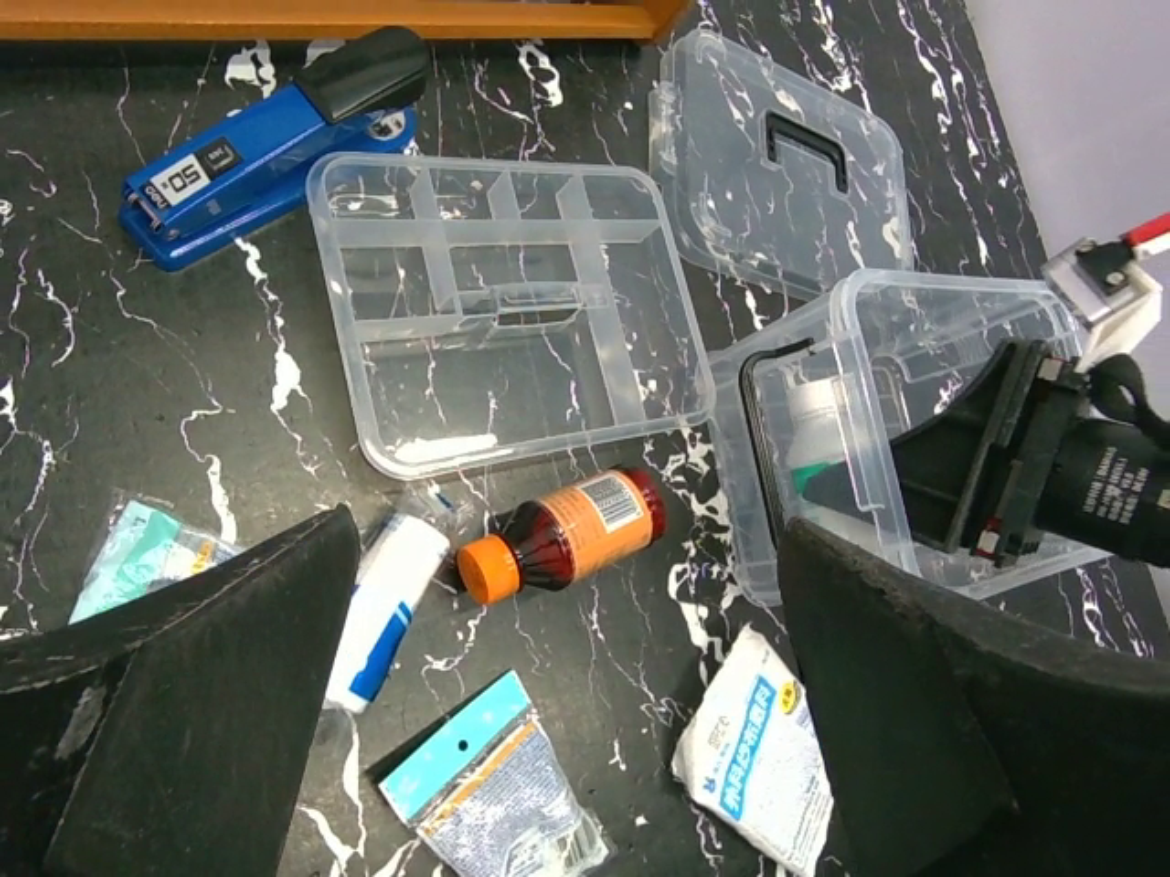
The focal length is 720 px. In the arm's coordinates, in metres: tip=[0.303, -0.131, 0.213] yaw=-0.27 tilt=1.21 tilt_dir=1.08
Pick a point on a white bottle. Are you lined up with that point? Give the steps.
White bottle: at (395, 570)
Where the gripper would land if lowered vertically: (344, 593)
Gap right in the image ≈ 0.013 m
Gap up in the image ≈ 0.008 m
Image right, in the arm's axes = (cos(yaw), sin(yaw)) = (cos(-0.27), sin(-0.27)) = (0.964, -0.267)
Image up, in the arm's axes = (-sin(yaw), cos(yaw)) = (0.267, 0.964)
Move = gap right * image right + gap up * image up = 0.013 * (0.964, -0.267) + 0.008 * (0.267, 0.964) = (0.015, 0.004) m
Goal = tip + move = (0.303, -0.131) + (0.015, 0.004) = (0.318, -0.127) m
Distance to move = sqrt(0.015^2 + 0.004^2) = 0.016 m
Lined up (within 0.02 m)? 0.016 < 0.02, so yes
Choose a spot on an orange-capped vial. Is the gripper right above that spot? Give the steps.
Orange-capped vial: at (567, 534)
Where the gripper would land if lowered vertically: (344, 593)
Gap right in the image ≈ 0.086 m
Gap up in the image ≈ 0.027 m
Image right, in the arm's axes = (cos(yaw), sin(yaw)) = (cos(-0.27), sin(-0.27)) = (0.964, -0.267)
Image up, in the arm's axes = (-sin(yaw), cos(yaw)) = (0.267, 0.964)
Move = gap right * image right + gap up * image up = 0.086 * (0.964, -0.267) + 0.027 * (0.267, 0.964) = (0.090, 0.003) m
Goal = tip + move = (0.303, -0.131) + (0.090, 0.003) = (0.393, -0.128) m
Distance to move = sqrt(0.090^2 + 0.003^2) = 0.090 m
Lined up (within 0.02 m)? 0.090 >= 0.02, so no
